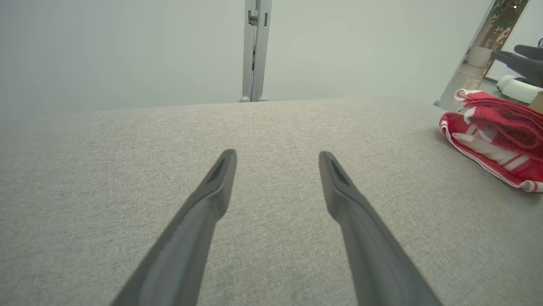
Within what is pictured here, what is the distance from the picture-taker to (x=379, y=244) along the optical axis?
0.061 m

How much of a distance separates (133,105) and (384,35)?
0.908m

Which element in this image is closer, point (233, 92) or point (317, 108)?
point (317, 108)

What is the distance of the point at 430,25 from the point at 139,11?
1023 millimetres

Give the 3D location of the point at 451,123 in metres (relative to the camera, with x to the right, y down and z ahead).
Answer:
(0.297, -0.038, 0.331)

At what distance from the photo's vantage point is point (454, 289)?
152 mm

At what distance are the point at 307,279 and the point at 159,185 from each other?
14.9 cm

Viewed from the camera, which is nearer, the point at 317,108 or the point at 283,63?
the point at 317,108

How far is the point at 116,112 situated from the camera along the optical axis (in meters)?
0.311

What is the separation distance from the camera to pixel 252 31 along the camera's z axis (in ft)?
2.060

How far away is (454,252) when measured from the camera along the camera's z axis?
177mm

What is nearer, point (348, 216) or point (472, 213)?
point (348, 216)

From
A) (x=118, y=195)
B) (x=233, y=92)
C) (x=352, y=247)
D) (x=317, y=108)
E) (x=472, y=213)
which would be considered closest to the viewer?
(x=352, y=247)

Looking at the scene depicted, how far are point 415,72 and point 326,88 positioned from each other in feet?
1.468

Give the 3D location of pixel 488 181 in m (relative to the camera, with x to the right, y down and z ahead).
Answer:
(0.298, 0.049, 0.269)

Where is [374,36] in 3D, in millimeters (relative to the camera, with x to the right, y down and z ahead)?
(388, -409, 763)

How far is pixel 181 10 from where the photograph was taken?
0.537m

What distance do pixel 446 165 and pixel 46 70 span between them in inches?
34.67

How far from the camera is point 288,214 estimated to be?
0.602 ft

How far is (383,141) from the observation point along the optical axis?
31.2cm

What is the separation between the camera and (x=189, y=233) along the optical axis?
0.203ft

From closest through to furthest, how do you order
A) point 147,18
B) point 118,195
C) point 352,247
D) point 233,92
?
1. point 352,247
2. point 118,195
3. point 147,18
4. point 233,92

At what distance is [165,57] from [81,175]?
0.500m
